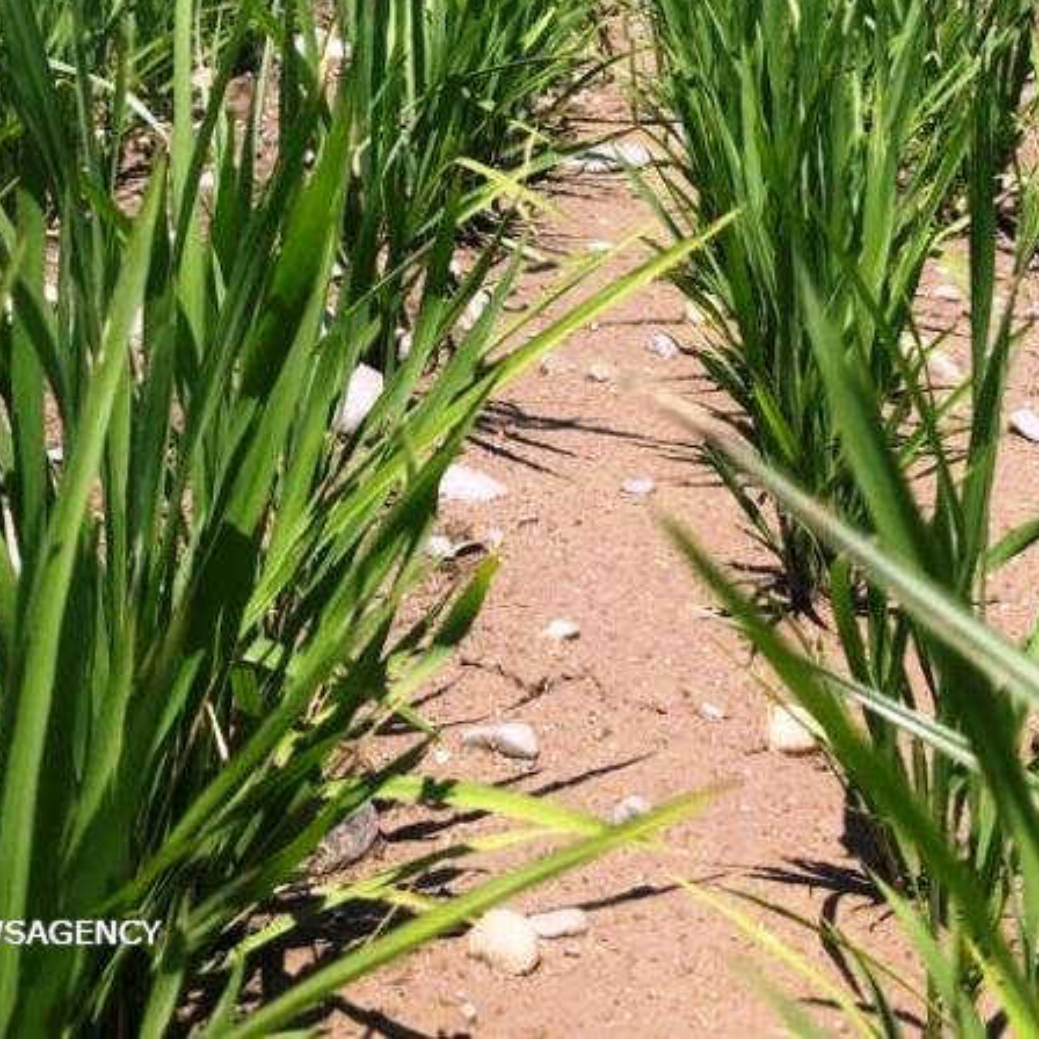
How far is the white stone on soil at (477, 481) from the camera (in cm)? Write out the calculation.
Endpoints: (439, 484), (506, 490)
Physical size ≈ 6.8 cm
Size in pixels = √((506 - 439)² + (490 - 484)²) = 67 px
Focal length ≈ 1730 px
Distance from the camera = focal length × physical size / size in pixels = 1730 × 6.8 / 67 = 175.6 cm
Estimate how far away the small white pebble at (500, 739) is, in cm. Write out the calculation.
Endpoints: (461, 732), (540, 745)
Physical size ≈ 6.2 cm
Size in pixels = √((540 - 461)² + (745 - 732)²) = 80 px
Distance from the camera = focal length × physical size / size in pixels = 1730 × 6.2 / 80 = 134.1 cm
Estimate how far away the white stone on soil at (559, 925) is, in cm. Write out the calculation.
Endpoints: (532, 928), (589, 919)
Physical size ≈ 3.8 cm
Size in pixels = √((589 - 532)² + (928 - 919)²) = 58 px
Distance from the camera = focal length × physical size / size in pixels = 1730 × 3.8 / 58 = 113.3 cm
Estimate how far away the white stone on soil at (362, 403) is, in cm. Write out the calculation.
Endpoints: (372, 367), (345, 434)
Physical size ≈ 7.6 cm
Size in pixels = √((372 - 345)² + (434 - 367)²) = 72 px
Distance from the camera = focal length × physical size / size in pixels = 1730 × 7.6 / 72 = 182.6 cm
